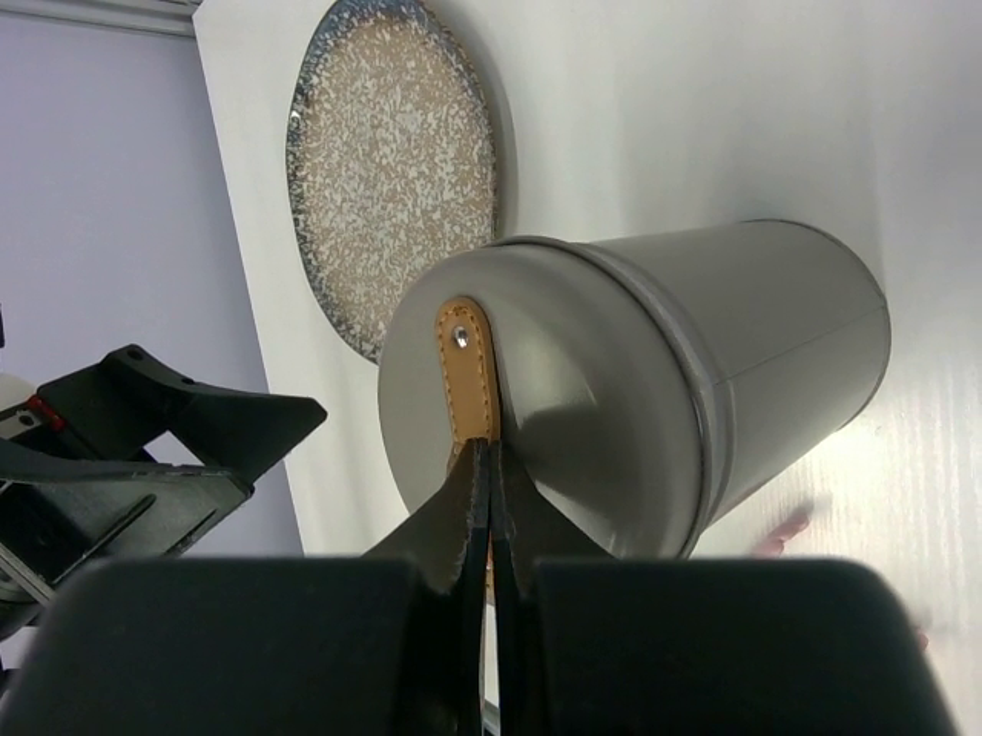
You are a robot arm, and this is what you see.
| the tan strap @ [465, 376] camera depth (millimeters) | 142 |
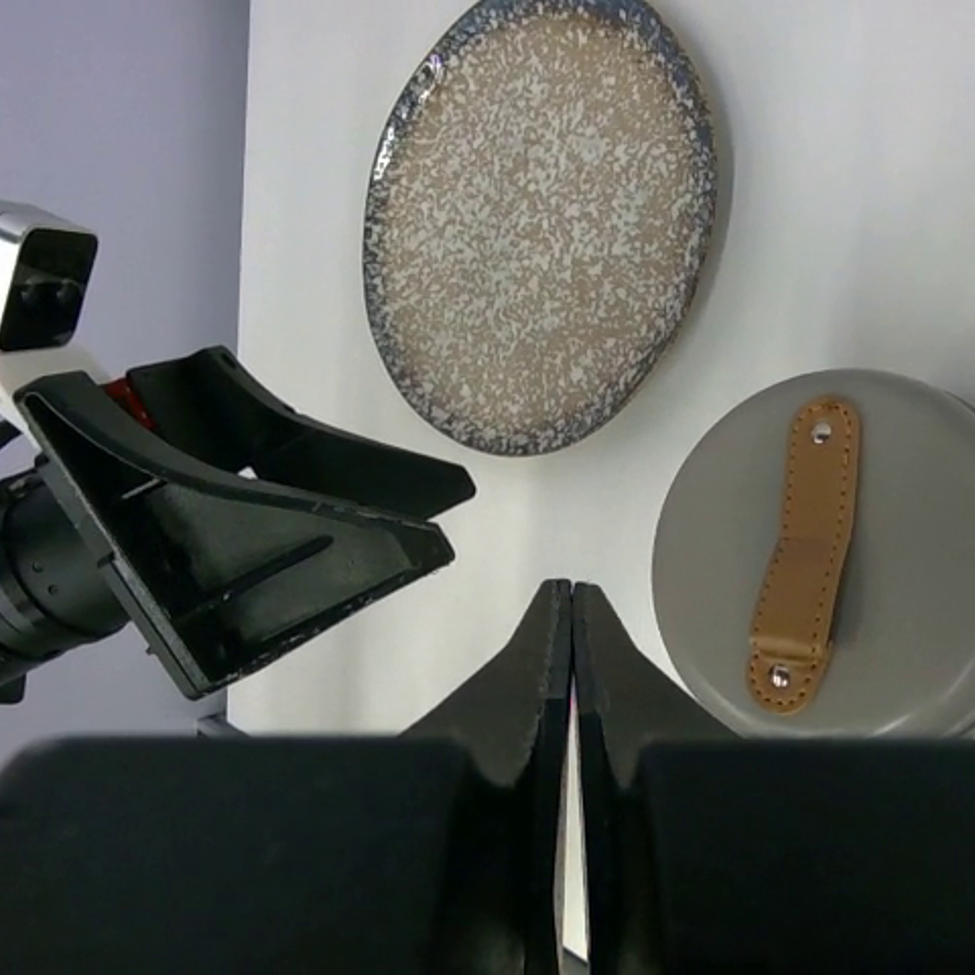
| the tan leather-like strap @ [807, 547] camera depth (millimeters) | 204 |
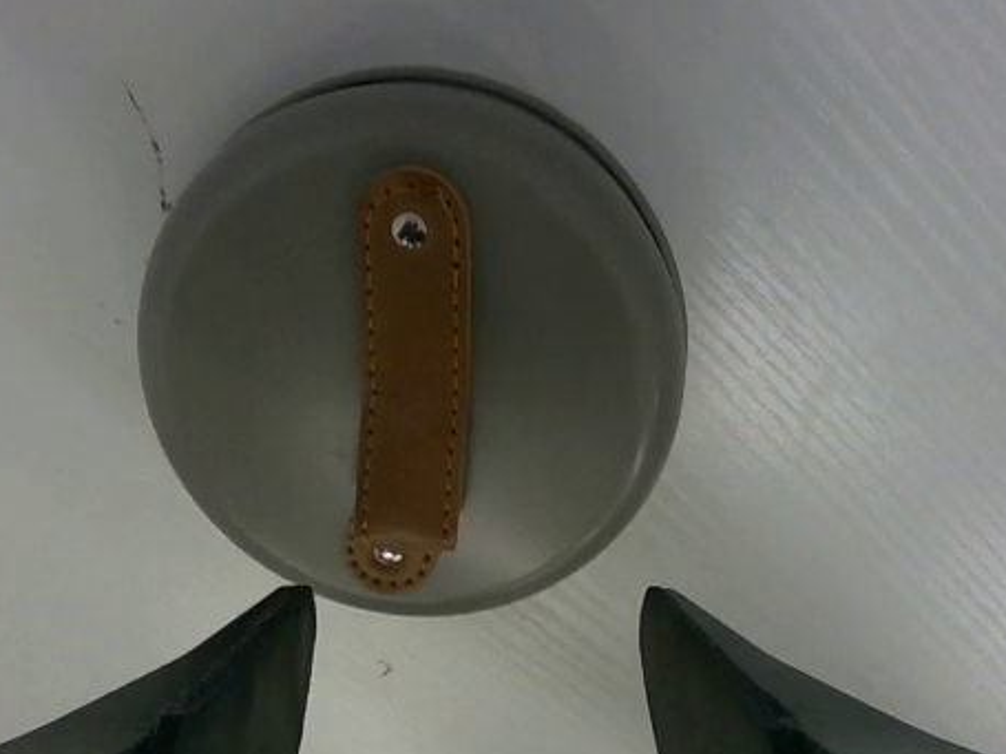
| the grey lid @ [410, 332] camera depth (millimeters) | 151 |
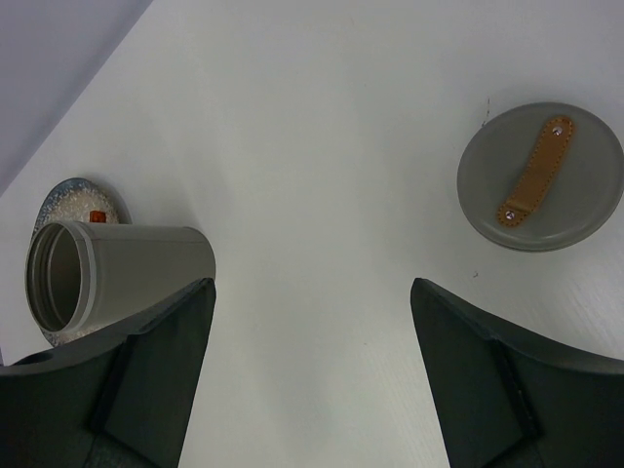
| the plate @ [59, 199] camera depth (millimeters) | 612 |
